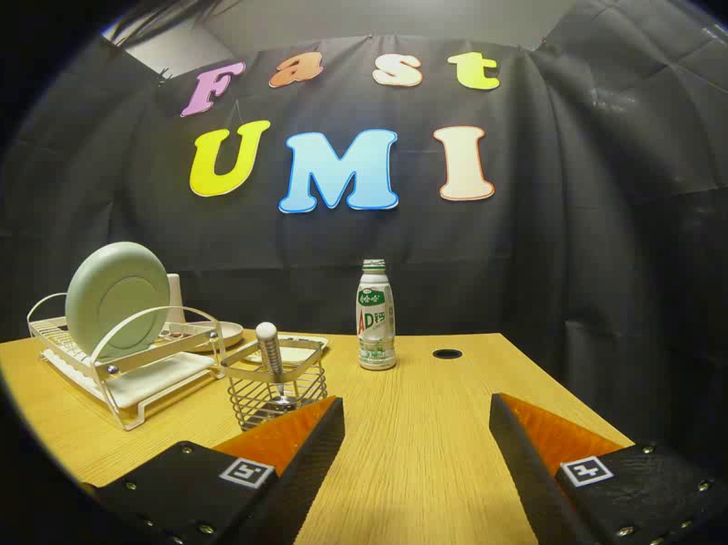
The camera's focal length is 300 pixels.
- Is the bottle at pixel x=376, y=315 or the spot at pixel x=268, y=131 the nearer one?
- It's the bottle at pixel x=376, y=315.
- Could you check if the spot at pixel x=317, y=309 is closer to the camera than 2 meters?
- Yes.
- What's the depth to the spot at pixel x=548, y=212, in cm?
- About 77.0 centimeters from the camera.
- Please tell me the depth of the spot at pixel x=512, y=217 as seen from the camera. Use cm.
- The spot at pixel x=512, y=217 sits about 81.2 centimeters away.
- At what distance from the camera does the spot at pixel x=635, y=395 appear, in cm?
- I'd say 42.5 centimeters.
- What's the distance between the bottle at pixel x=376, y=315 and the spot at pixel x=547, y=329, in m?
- They're about 0.592 meters apart.
